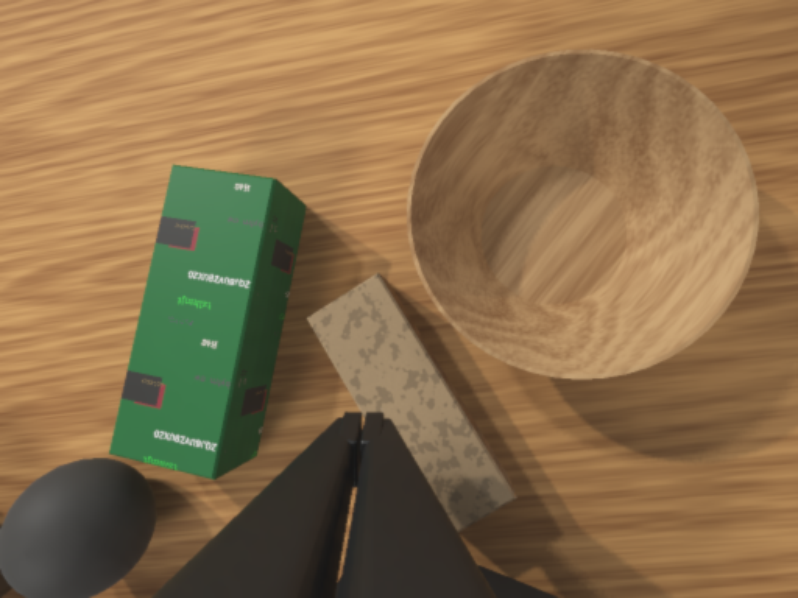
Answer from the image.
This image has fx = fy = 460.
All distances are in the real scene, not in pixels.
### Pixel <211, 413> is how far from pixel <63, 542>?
53 mm

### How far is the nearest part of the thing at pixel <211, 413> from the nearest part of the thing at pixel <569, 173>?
43 mm

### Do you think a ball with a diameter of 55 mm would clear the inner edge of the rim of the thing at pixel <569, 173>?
Yes

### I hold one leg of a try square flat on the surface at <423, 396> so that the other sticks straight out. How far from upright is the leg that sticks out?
0 deg

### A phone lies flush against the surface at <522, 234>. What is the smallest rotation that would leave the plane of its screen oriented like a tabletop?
0 deg

